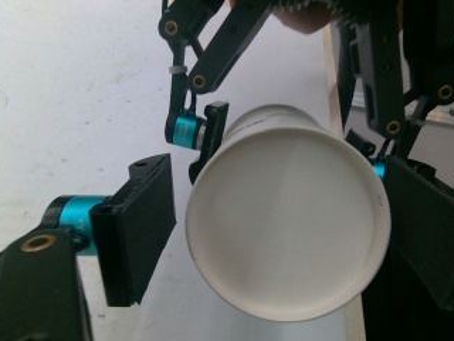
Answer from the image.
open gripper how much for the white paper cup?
2.1 inches
